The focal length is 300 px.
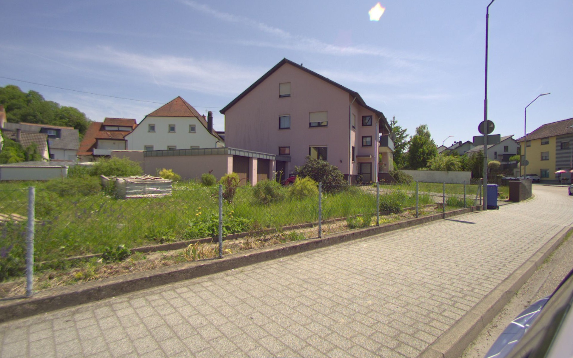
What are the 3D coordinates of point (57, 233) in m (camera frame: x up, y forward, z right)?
(-0.84, 4.48, -3.41)

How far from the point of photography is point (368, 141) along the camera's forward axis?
3092 centimetres

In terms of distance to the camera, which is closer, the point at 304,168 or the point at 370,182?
the point at 304,168

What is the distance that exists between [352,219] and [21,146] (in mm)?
54143

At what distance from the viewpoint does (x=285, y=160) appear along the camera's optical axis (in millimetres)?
25800

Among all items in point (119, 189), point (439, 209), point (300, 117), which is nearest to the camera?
point (119, 189)

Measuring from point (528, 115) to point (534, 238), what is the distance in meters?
31.6

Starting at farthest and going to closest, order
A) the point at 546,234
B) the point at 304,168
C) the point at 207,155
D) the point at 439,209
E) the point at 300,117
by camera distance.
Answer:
1. the point at 300,117
2. the point at 207,155
3. the point at 304,168
4. the point at 439,209
5. the point at 546,234

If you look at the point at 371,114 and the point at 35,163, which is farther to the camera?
the point at 35,163

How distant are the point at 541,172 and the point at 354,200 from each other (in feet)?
200

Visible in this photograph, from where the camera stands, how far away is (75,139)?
69147mm

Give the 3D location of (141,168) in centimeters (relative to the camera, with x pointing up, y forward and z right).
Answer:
(45, 1864, -889)

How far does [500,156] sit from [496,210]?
256 ft

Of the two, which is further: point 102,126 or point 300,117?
point 102,126

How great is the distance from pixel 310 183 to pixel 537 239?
6.14m

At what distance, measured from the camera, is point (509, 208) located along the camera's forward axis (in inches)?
505

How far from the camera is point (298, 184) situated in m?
10.5

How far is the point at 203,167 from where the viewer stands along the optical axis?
62.1 ft

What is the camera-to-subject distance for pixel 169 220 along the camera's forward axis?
18.8 ft

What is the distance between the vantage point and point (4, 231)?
3.96 m

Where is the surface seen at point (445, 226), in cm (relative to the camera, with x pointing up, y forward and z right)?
(-131, 798, 437)

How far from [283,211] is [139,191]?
5233 millimetres

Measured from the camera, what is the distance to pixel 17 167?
3380 centimetres
